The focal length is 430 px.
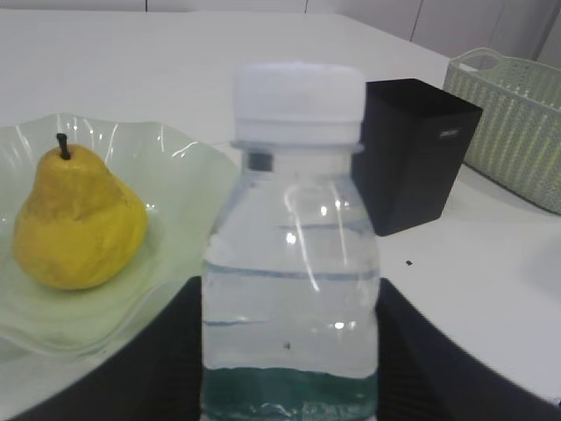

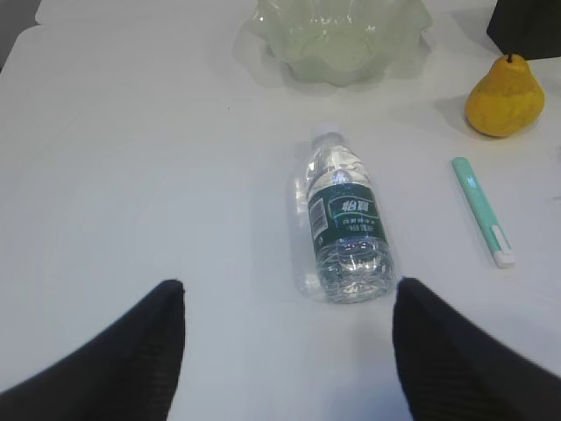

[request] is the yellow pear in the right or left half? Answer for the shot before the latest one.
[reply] left
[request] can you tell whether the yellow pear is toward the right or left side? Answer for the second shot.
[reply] right
